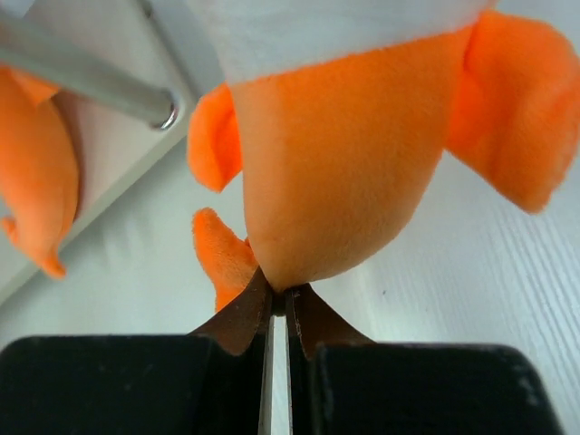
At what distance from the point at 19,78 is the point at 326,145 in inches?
9.57

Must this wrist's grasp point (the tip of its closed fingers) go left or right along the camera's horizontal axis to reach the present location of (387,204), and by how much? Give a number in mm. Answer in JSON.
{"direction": "right", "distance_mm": 33}

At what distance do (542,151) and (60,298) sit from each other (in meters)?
0.438

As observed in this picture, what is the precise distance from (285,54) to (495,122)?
0.060 metres

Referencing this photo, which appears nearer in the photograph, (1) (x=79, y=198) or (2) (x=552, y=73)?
(2) (x=552, y=73)

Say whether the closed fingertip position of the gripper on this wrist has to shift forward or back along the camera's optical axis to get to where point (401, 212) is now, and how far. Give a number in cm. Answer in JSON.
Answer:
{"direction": "back", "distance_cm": 4.0}

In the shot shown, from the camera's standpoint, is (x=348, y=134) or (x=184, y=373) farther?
(x=348, y=134)

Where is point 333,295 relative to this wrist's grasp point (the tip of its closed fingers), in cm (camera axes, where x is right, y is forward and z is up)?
(3.6, 11.5, -3.6)

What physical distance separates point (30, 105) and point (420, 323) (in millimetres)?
301

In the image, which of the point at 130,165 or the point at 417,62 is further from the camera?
the point at 130,165

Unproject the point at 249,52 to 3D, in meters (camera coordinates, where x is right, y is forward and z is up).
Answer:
(-0.010, 0.084, 0.040)

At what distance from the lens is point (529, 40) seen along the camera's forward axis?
0.086 m

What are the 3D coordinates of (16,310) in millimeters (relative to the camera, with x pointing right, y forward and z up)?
(-317, 407, -104)

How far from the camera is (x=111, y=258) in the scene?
352mm

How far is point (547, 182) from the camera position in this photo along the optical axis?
0.302 feet

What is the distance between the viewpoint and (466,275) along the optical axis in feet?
0.758

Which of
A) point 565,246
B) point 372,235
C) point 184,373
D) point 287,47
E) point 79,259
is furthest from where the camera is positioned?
point 79,259

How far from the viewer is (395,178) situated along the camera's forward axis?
0.332 feet

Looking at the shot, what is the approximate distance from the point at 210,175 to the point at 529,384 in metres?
0.122

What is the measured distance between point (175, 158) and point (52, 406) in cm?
31.7

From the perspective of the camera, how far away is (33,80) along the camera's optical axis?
232 mm

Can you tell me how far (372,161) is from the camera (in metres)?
0.097

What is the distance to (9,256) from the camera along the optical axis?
31.6 cm

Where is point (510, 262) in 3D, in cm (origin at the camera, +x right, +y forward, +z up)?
(13.9, 22.2, -2.6)

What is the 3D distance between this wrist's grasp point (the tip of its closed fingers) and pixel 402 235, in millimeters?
129

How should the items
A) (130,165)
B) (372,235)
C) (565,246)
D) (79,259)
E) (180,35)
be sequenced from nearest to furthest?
1. (372,235)
2. (565,246)
3. (130,165)
4. (180,35)
5. (79,259)

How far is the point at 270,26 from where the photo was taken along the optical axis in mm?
81
